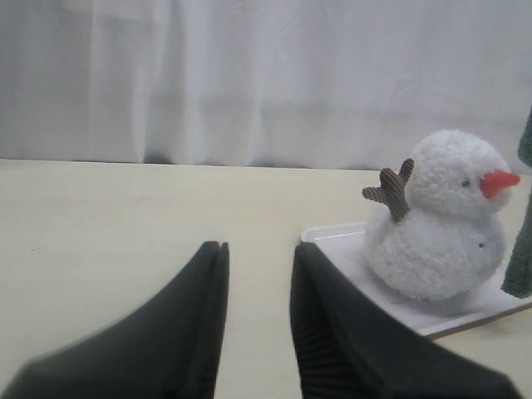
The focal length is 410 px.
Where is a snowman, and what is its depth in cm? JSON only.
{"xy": [435, 234], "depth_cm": 40.2}
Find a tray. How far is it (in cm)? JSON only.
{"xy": [486, 302], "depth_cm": 47.4}
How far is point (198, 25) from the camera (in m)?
0.607
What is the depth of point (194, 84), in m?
0.645
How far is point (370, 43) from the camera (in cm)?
70.2
